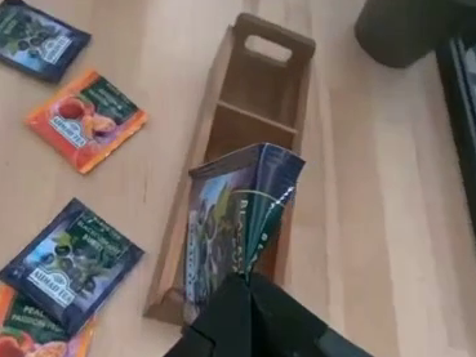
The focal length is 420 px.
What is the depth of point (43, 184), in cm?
30.8
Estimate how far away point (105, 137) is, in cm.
33.1
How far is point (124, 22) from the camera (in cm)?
38.6
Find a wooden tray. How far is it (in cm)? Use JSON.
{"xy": [252, 116], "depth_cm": 32.2}
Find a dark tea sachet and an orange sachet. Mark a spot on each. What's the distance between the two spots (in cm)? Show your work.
Dark tea sachet: at (243, 187), depth ≈ 11.9 cm
Orange sachet: at (88, 119), depth ≈ 33.2 cm
Gap across the image ≈ 12.3 cm
Depth gap = 33.2 − 11.9 = 21.3 cm
Total distance = √(gap across the image² + depth gap²) = √(12.3² + 21.3²) = 24.6 cm
